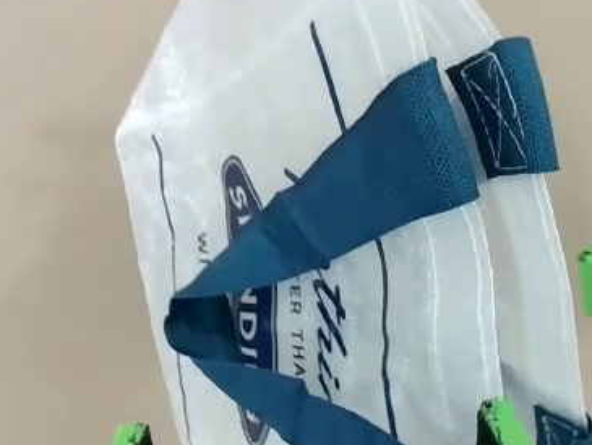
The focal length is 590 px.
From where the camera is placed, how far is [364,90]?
170mm

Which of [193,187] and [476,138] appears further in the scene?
[193,187]

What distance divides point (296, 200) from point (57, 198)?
23.5 centimetres

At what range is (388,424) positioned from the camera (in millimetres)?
191

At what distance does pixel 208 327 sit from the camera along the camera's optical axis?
28.7 centimetres

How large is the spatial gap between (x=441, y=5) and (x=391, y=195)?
0.180ft

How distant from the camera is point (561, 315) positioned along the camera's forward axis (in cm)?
15.3

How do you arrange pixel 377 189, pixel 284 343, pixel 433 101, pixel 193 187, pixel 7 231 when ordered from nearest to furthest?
pixel 433 101 < pixel 377 189 < pixel 284 343 < pixel 193 187 < pixel 7 231

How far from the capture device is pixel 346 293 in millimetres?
209

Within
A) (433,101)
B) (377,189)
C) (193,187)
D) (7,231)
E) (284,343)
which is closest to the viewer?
(433,101)

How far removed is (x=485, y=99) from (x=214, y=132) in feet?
0.56

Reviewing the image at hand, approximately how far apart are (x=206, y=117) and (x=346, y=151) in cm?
13.8

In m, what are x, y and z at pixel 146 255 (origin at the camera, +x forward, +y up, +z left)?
(0.390, -0.021, 0.101)

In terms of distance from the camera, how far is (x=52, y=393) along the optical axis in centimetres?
38.6

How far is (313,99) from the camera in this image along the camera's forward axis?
199 mm

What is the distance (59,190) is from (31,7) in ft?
0.44

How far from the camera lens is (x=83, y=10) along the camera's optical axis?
37.8 cm

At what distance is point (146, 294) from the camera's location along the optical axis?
393 millimetres

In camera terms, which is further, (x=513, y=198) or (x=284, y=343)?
(x=284, y=343)

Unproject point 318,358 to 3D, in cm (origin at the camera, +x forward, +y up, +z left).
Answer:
(23.1, -5.4, -0.9)

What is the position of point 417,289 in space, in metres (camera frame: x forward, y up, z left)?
(0.170, -0.020, -0.036)

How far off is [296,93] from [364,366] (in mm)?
100

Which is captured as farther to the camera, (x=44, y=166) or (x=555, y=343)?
(x=44, y=166)
